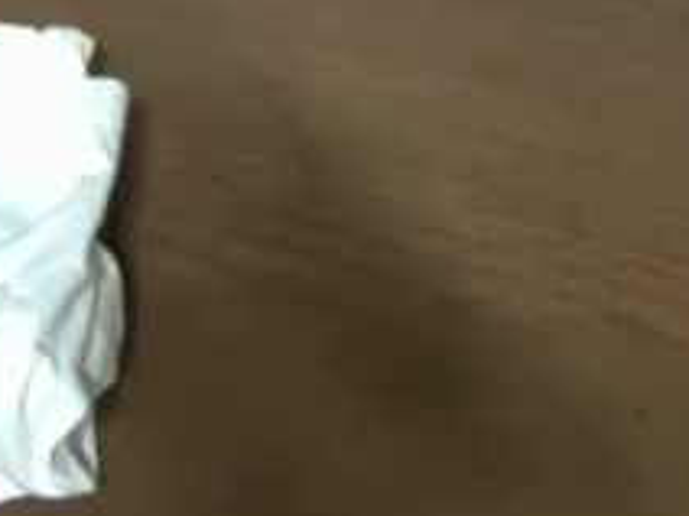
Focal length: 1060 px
Comparing how far the surface at [89, 238] and the surface at [456, 264] are from the camera, the farther is the surface at [456, 264].
The distance from the surface at [89, 238] to the surface at [63, 212] is 18 mm.
The camera's distance to the surface at [141, 176] comes out to 483 mm.
